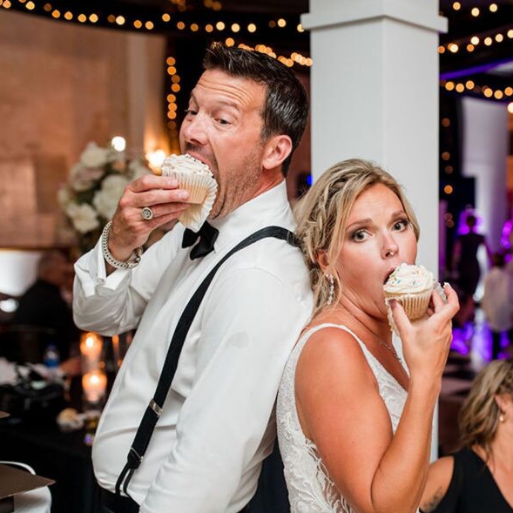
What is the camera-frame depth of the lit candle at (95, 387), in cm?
365.4
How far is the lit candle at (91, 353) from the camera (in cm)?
391.6
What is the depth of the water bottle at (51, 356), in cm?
433.6
